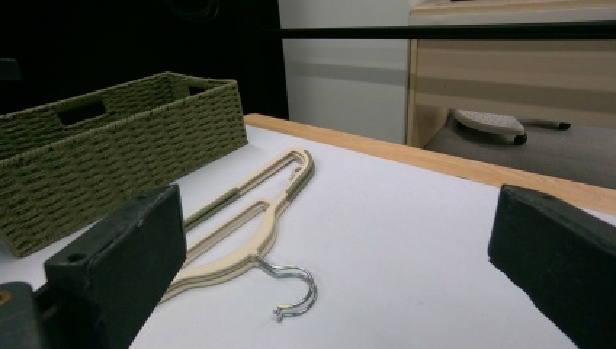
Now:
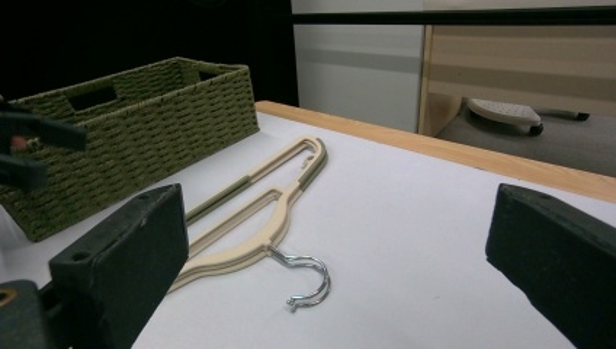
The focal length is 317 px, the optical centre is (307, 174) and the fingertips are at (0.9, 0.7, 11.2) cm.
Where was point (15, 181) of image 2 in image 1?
[1, 196]
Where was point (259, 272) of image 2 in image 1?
[246, 282]
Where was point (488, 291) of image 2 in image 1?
[472, 296]
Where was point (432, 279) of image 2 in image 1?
[417, 286]
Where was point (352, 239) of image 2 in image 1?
[338, 248]
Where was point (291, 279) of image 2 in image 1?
[278, 289]
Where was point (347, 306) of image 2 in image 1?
[334, 314]
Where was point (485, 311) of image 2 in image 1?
[470, 316]
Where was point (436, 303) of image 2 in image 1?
[421, 308]
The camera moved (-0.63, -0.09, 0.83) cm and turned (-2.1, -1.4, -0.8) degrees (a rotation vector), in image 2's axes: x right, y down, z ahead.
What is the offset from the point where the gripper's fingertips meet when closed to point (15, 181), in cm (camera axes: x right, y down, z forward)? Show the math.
Same point in image 1: (1, 196)
Lens distortion: small
Corrected for the turn = (1, 196) rotated by (2.1, 1.4, 0.8) degrees = (16, 180)
Parallax in x = 16 - 15 = 1 px, too small to triangulate
Depth by eye: about 24.1 cm
Right of the camera: about -22.5 cm
Down from the camera: about 0.5 cm
From the fingertips = (right, down, depth) - fingertips = (-22.5, 0.5, 24.1) - (0.9, 0.7, 11.2) = (-23.4, -0.2, 12.9) cm
Between the fingers? no
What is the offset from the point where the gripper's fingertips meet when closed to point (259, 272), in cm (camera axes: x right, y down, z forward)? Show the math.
Same point in image 1: (246, 282)
Lens distortion: small
Corrected for the turn = (246, 282) rotated by (2.1, 1.4, 0.8) degrees = (253, 268)
Parallax in x = 253 - 259 = -6 px, too small to triangulate
Depth by eye: about 31.4 cm
Right of the camera = (x - centre x) * depth / focal length = (259 - 307) * 31.4 / 317 = -4.8 cm
Down from the camera = (y - centre y) * depth / focal length = (272 - 174) * 31.4 / 317 = 9.7 cm
From the fingertips = (right, down, depth) - fingertips = (-4.8, 9.7, 31.4) - (0.9, 0.7, 11.2) = (-5.7, 9.0, 20.2) cm
Between the fingers? no
